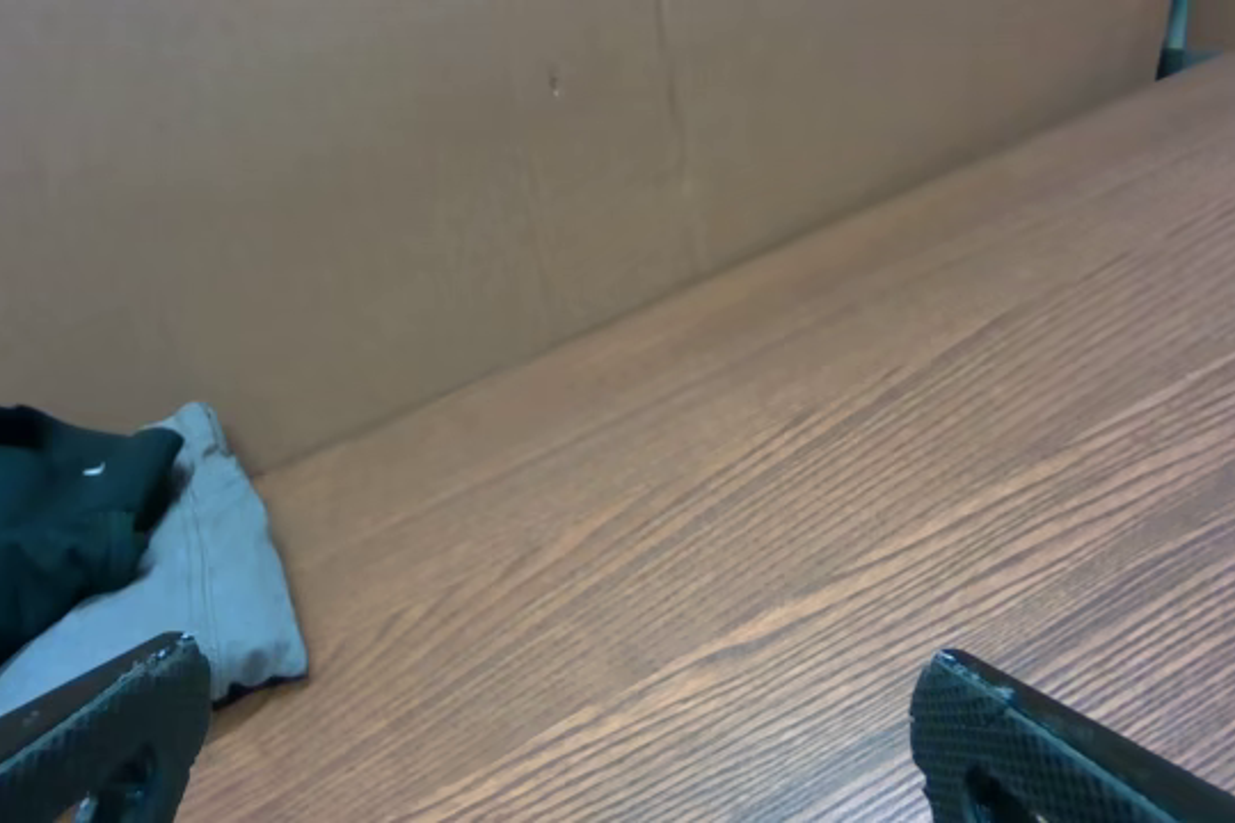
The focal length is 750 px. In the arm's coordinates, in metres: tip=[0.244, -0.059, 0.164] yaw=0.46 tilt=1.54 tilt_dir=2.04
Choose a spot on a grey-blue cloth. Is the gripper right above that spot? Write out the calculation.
Grey-blue cloth: pixel (206, 590)
Where the gripper would land: below the image
Error right in the image: about -0.228 m
Error up in the image: about 0.222 m
Image right, in the arm's axes = (cos(yaw), sin(yaw)) = (cos(0.46), sin(0.46)) = (0.896, 0.444)
Image up, in the arm's axes = (-sin(yaw), cos(yaw)) = (-0.444, 0.896)
Move = error right * image right + error up * image up = -0.228 * (0.896, 0.444) + 0.222 * (-0.444, 0.896) = (-0.303, 0.098) m
Goal = tip + move = (0.244, -0.059) + (-0.303, 0.098) = (-0.059, 0.039) m
Distance to move = sqrt((-0.303)^2 + 0.098^2) = 0.318 m
Lined up (within 0.02 m)? 0.318 >= 0.02, so no
